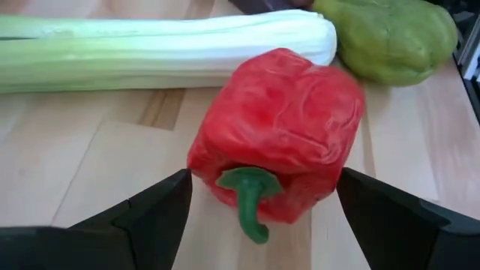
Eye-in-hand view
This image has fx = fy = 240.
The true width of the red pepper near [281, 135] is 54 mm.
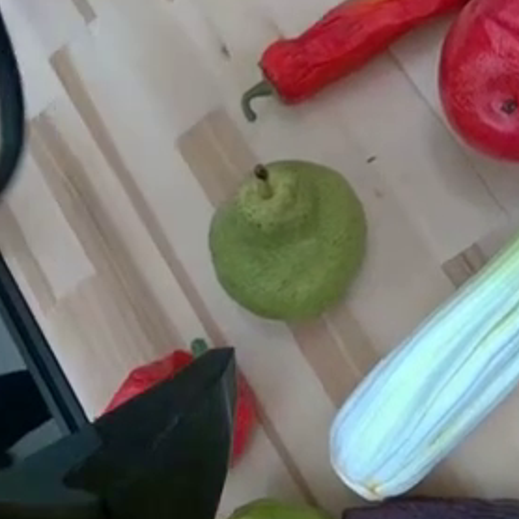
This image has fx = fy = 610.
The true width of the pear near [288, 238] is 79 mm.
